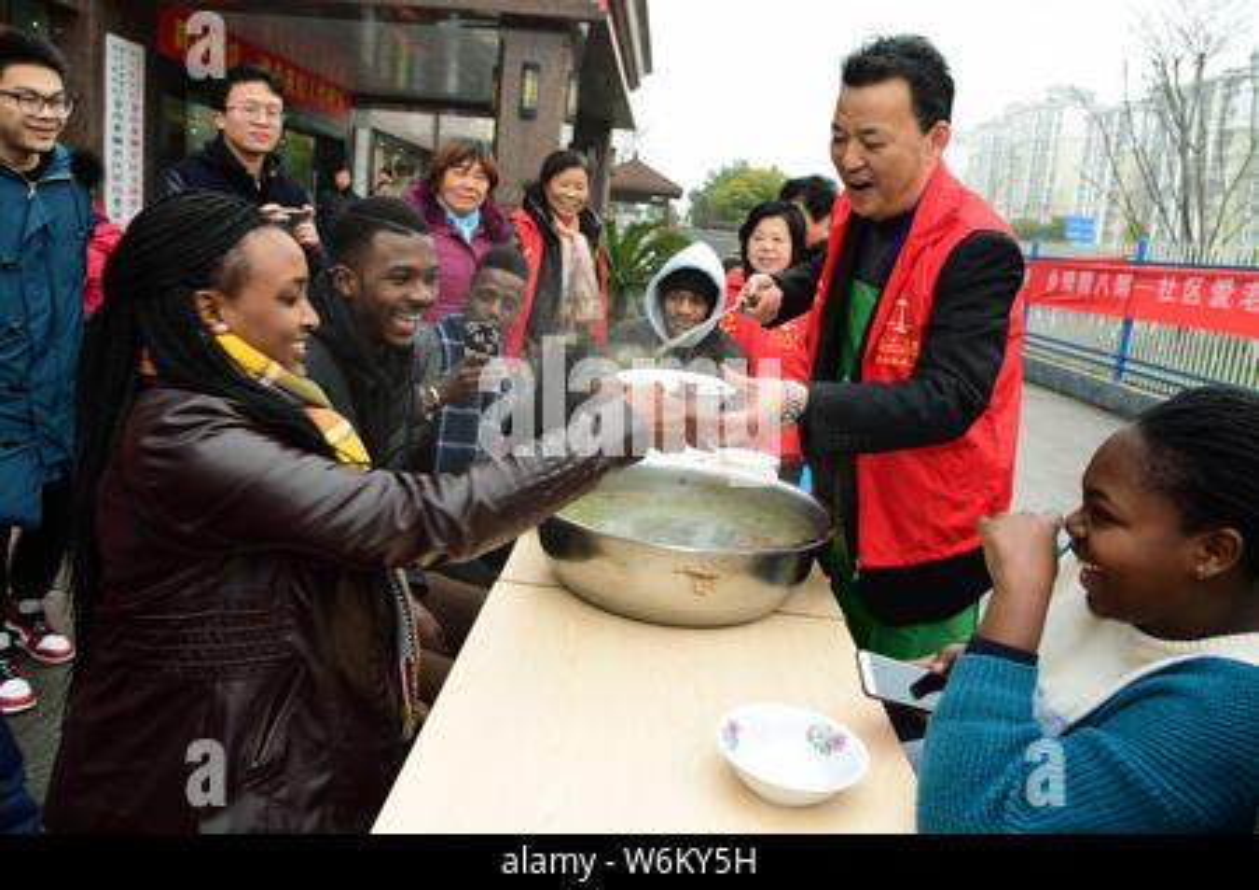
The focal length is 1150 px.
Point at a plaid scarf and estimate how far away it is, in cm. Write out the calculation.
Pixel: (345, 457)
Edge pixels: (233, 334), (418, 726)
Size in the image = √((418 - 233)² + (726 - 334)²) = 433 px
Real size ≈ 61.2 cm
Distance = focal length · real size / size in the image = 1150 · 61.2 / 433 = 162.5 cm
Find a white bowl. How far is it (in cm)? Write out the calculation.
Pixel: (790, 754)
Edge pixels: (717, 734), (865, 771)
Size in the image = √((865 - 717)² + (771 - 734)²) = 153 px
Real size ≈ 18.5 cm
Distance = focal length · real size / size in the image = 1150 · 18.5 / 153 = 139.1 cm
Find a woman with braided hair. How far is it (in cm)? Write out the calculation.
Pixel: (258, 544)
Edge pixels: (236, 829), (275, 230)
Size in the image = √((275 - 236)² + (829 - 230)²) = 600 px
Real size ≈ 79.1 cm
Distance = focal length · real size / size in the image = 1150 · 79.1 / 600 = 151.6 cm
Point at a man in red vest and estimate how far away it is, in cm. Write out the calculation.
Pixel: (902, 356)
Edge pixels: (896, 37), (913, 653)
Size in the image = √((913 - 896)² + (653 - 37)²) = 616 px
Real size ≈ 101.9 cm
Distance = focal length · real size / size in the image = 1150 · 101.9 / 616 = 190.2 cm
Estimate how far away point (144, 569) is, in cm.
150.5
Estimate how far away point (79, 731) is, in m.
1.552
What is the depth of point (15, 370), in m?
2.670
